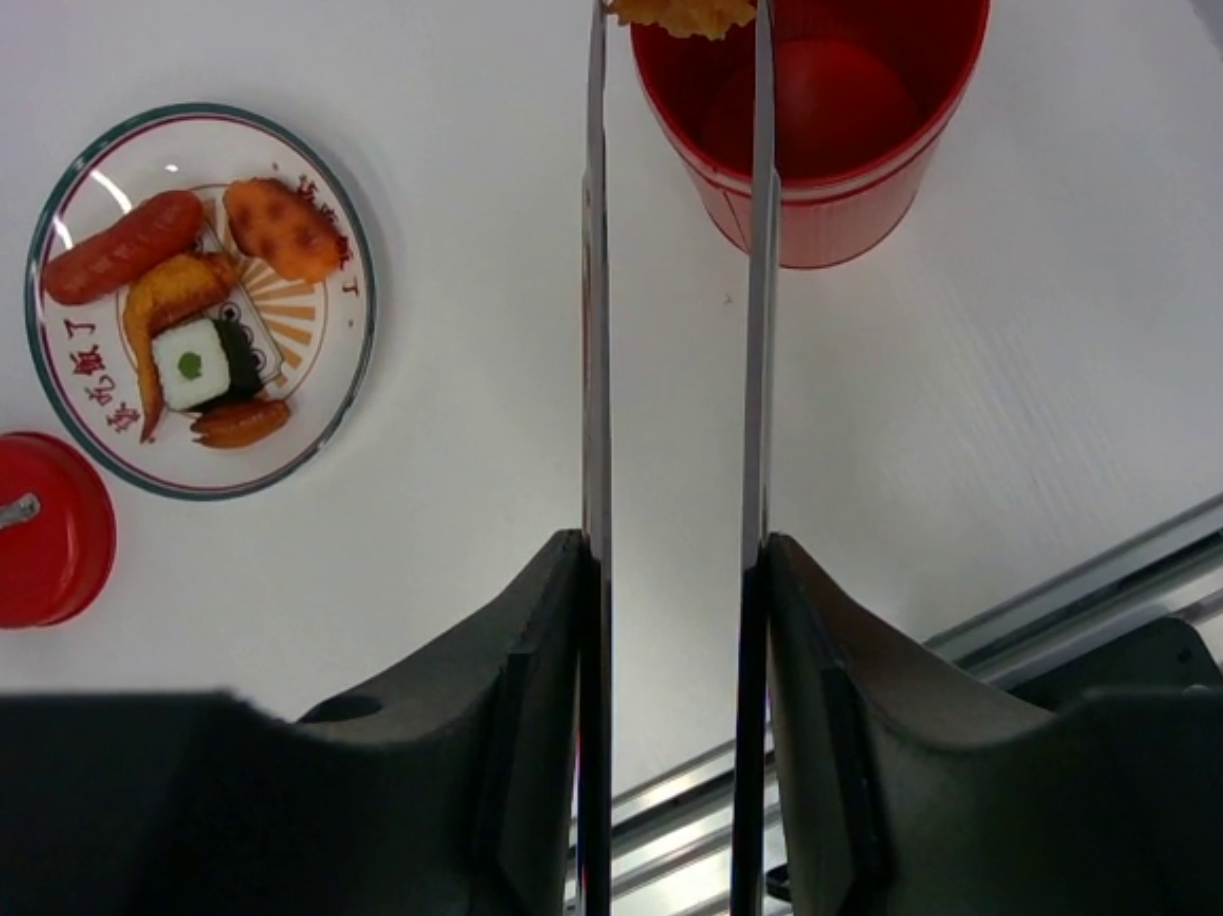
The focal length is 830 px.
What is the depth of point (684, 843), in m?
0.415
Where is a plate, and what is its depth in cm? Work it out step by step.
Pixel: (312, 331)
Edge pixels: (201, 104), (201, 500)
Apparent size = 500 - 104 = 396 px
Actual size ≈ 19.9 cm
Depth = focal length * actual size / apparent size = 830 * 19.9 / 396 = 41.7 cm
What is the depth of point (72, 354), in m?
0.437
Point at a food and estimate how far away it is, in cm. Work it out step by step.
Pixel: (161, 227)
Edge pixels: (112, 226), (139, 273)
Apparent size = sqrt((139 - 112)^2 + (273 - 226)^2) = 54 px
Actual size ≈ 2.6 cm
Depth = focal length * actual size / apparent size = 830 * 2.6 / 54 = 40.0 cm
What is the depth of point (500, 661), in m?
0.089
